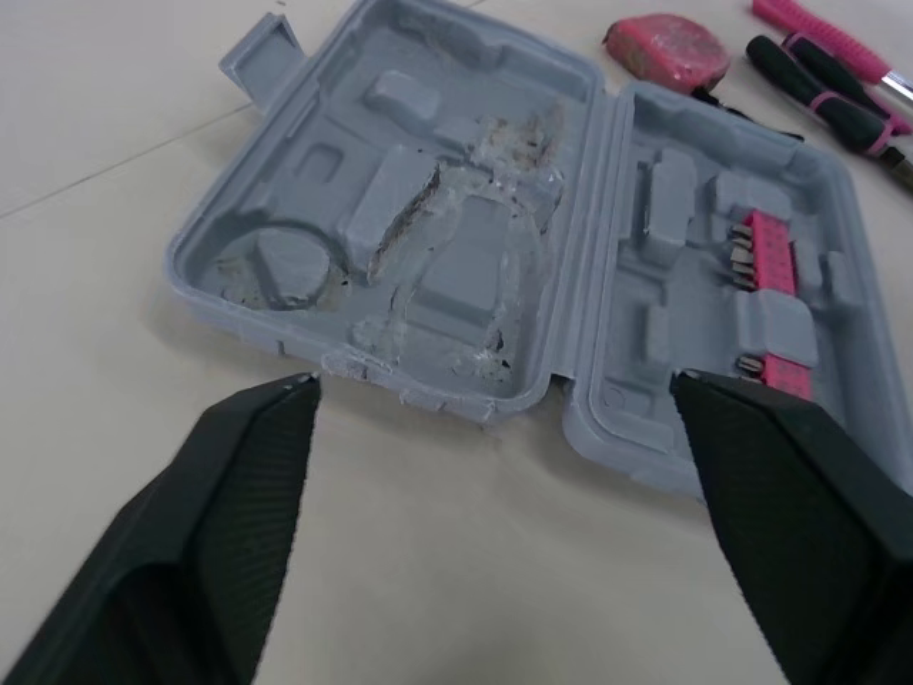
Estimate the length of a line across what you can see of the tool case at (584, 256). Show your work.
True span ≈ 26.0 cm
Edges: (249, 142), (894, 362)
Span in the image = √((894 − 249)² + (362 − 142)²) = 681 px
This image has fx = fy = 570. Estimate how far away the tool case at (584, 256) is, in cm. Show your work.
Distance from the camera = focal length × true span ÷ span in the image = 570 × 26.0 ÷ 681 = 21.8 cm
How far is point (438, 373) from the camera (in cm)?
18.6
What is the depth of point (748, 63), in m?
0.360
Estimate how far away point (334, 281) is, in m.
0.196
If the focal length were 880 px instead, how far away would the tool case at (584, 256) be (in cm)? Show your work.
Distance from the camera = focal length × true span ÷ span in the image = 880 × 26.0 ÷ 681 = 33.6 cm
